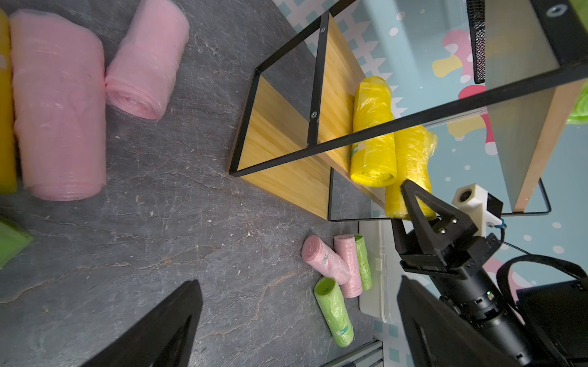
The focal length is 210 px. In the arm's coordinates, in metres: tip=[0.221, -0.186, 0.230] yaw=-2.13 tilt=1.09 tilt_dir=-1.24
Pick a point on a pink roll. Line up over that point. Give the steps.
Pink roll: pixel (144, 66)
Where the gripper would land: (145, 265)
Gap right in the image ≈ -0.049 m
Gap up in the image ≈ 0.190 m
Image right, in the arm's axes = (cos(yaw), sin(yaw)) = (cos(-2.13), sin(-2.13)) = (-0.531, -0.848)
Image up, in the arm's axes = (-sin(yaw), cos(yaw)) = (0.848, -0.531)
Move = gap right · image right + gap up · image up = -0.049 · (-0.531, -0.848) + 0.190 · (0.848, -0.531) = (0.187, -0.059) m
New position = tip + move = (0.221, -0.186) + (0.187, -0.059) = (0.408, -0.245) m
Length of the move = √(0.187² + (-0.059)²) = 0.196 m
Lined up before the move (within 0.02 m)? 0.196 ≥ 0.02, so no
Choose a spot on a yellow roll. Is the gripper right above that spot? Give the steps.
Yellow roll: pixel (372, 153)
Where the gripper would land: (145, 265)
Gap right in the image ≈ 0.142 m
Gap up in the image ≈ 0.114 m
Image right, in the arm's axes = (cos(yaw), sin(yaw)) = (cos(-2.13), sin(-2.13)) = (-0.531, -0.848)
Image up, in the arm's axes = (-sin(yaw), cos(yaw)) = (0.848, -0.531)
Move = gap right · image right + gap up · image up = 0.142 · (-0.531, -0.848) + 0.114 · (0.848, -0.531) = (0.021, -0.181) m
New position = tip + move = (0.221, -0.186) + (0.021, -0.181) = (0.242, -0.367) m
Length of the move = √(0.021² + (-0.181)²) = 0.182 m
Lined up (within 0.02 m)? 0.182 ≥ 0.02, so no
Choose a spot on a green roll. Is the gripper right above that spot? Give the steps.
Green roll: pixel (327, 291)
Where the gripper would land: (145, 265)
Gap right in the image ≈ 0.326 m
Gap up in the image ≈ -0.067 m
Image right, in the arm's axes = (cos(yaw), sin(yaw)) = (cos(-2.13), sin(-2.13)) = (-0.531, -0.848)
Image up, in the arm's axes = (-sin(yaw), cos(yaw)) = (0.848, -0.531)
Move = gap right · image right + gap up · image up = 0.326 · (-0.531, -0.848) + (-0.067) · (0.848, -0.531) = (-0.230, -0.241) m
New position = tip + move = (0.221, -0.186) + (-0.230, -0.241) = (-0.009, -0.427) m
Length of the move = √((-0.230)² + (-0.241)²) = 0.333 m
Lined up (within 0.02 m)? 0.333 ≥ 0.02, so no
